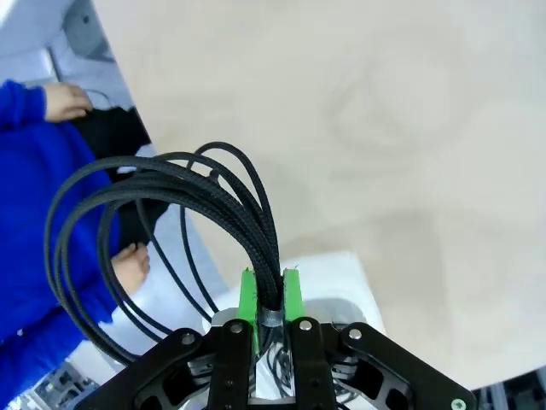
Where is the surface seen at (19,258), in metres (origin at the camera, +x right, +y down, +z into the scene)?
(-0.394, 0.074, 0.363)

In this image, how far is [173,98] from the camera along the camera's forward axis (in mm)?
378

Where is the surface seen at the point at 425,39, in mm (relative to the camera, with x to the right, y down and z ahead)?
(165, -185, 270)

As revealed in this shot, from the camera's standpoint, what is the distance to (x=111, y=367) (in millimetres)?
2745

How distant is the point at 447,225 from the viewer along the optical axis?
0.343 meters

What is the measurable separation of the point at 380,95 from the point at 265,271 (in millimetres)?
260

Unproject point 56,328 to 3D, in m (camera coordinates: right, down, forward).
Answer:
(-0.403, 0.219, 0.449)

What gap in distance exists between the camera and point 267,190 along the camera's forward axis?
0.394 m

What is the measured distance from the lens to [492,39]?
24.2cm

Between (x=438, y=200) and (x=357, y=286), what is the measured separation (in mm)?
149

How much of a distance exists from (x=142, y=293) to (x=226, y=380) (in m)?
2.154

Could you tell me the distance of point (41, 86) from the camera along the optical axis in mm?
460

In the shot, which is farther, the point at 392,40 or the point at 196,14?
the point at 196,14

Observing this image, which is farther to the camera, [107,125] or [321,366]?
[107,125]

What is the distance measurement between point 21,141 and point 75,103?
0.165 m

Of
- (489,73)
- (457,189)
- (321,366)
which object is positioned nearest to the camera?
(321,366)

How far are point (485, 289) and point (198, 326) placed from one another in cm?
189.3

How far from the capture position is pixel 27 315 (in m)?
0.393

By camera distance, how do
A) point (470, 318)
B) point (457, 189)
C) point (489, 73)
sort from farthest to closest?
point (470, 318)
point (457, 189)
point (489, 73)

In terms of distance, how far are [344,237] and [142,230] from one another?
1.633 ft

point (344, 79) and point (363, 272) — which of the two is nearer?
point (344, 79)

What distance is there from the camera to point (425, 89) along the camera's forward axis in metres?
0.292

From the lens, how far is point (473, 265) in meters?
0.351
